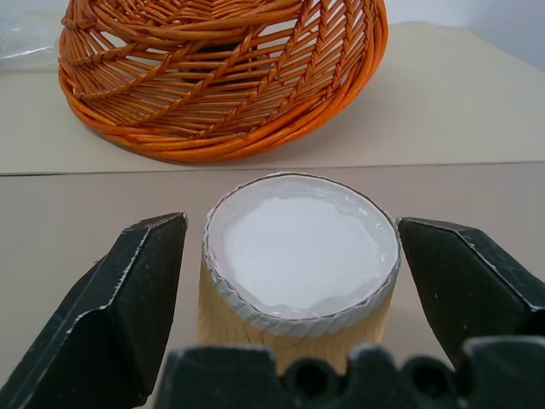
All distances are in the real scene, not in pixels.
- For the log: distance between pixel <199, 77> and pixel <245, 237>? Answer in a sentence.
- The straight-line distance between pixel <199, 77> and pixel <245, 237> is 6.0 in.
- For the log: distance between pixel <439, 256> and pixel <266, 223>? Answer in a sentence.
- The straight-line distance between pixel <439, 256> and pixel <266, 223> is 1.8 in.
- For the log: distance between pixel <284, 319> and pixel <489, 277>? Answer in a sentence.
- The straight-line distance between pixel <284, 319> and pixel <489, 277> is 1.6 in.
- camera to pixel <266, 223> longer than camera to pixel <256, 22>? Yes or no?
- No.
